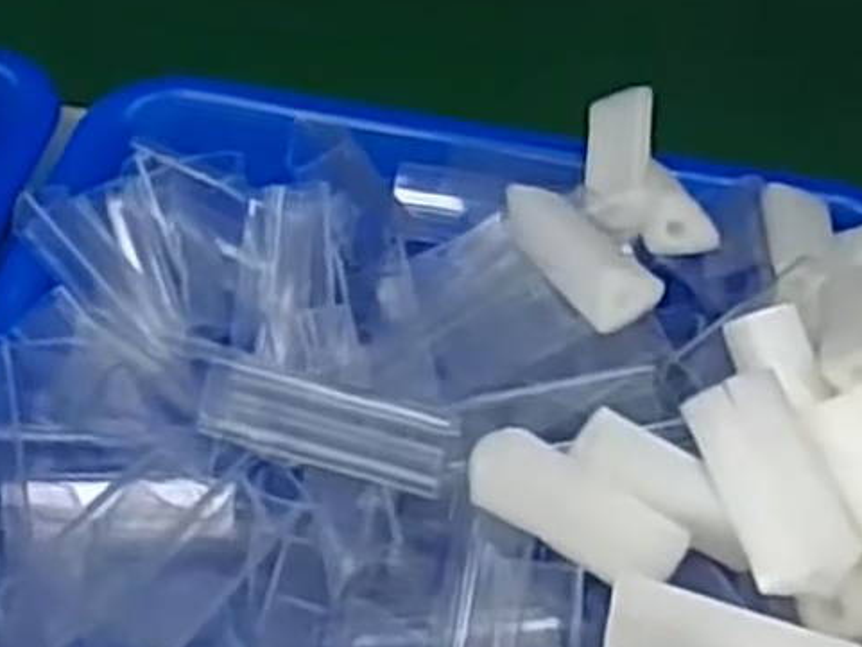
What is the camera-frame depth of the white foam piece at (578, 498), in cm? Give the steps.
Opposite edges: (473, 450), (675, 569)
Real span parallel to the image plane ≈ 4.8 cm
Span in pixels = √((675 − 473)² + (569 − 450)²) = 234 px
Focal length ≈ 1380 px
Distance = focal length × real span / span in pixels = 1380 × 4.8 / 234 = 28.3 cm
